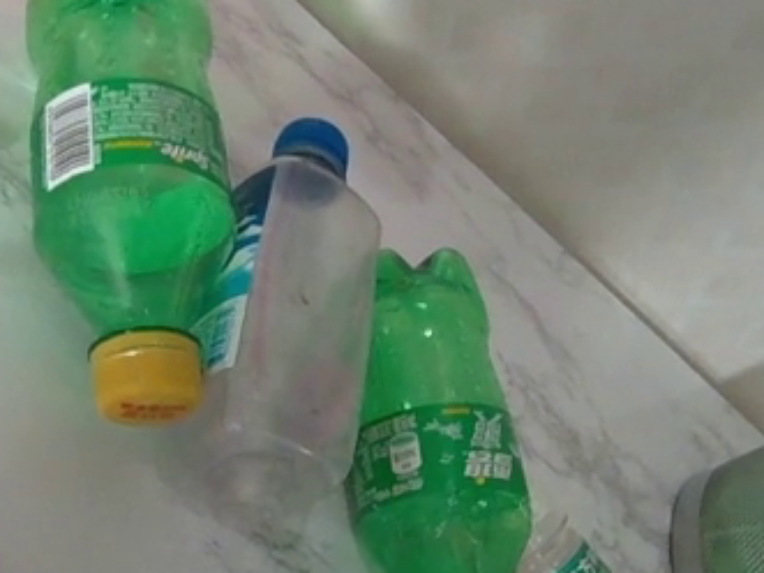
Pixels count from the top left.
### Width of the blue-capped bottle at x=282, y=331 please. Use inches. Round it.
It measures about 2 in.

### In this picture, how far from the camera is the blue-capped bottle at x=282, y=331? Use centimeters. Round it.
About 27 cm from the camera.

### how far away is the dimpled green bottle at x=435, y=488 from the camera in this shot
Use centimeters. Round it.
Maybe 30 cm.

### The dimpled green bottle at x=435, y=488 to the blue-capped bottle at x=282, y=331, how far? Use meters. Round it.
They're about 0.08 m apart.

